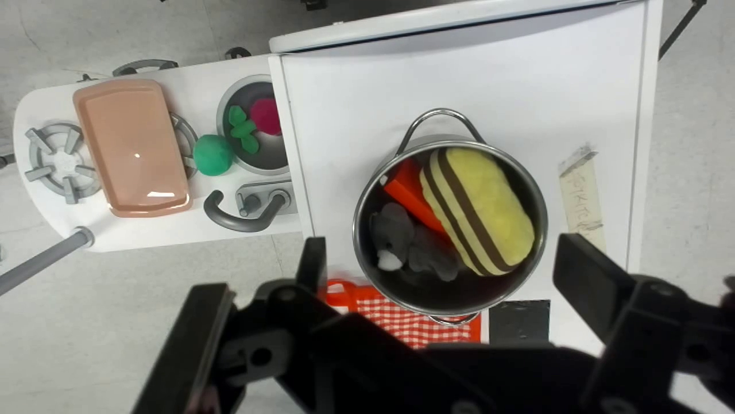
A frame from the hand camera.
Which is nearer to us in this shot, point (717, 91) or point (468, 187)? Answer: point (468, 187)
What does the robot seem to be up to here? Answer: It seems to be moving toys into or out of a pot in a toy kitchen, though the gripper isn't clearly holding anything.
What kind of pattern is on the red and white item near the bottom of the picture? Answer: It has a red and white checked pattern.
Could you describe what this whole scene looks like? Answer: A robot gripper's dark fingers reach in from the bottom over a white surface with a metal pot holding several toys. To the left is what looks like a toy kitchen counter with burners, a faucet, a pinkish-tan tray and a round grey basin. The floor around it is pale grey.
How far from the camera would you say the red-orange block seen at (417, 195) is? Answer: about 289 millimeters
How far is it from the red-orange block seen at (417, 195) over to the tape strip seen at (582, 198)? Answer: about 128 millimeters
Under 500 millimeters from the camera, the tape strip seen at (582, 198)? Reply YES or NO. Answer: YES
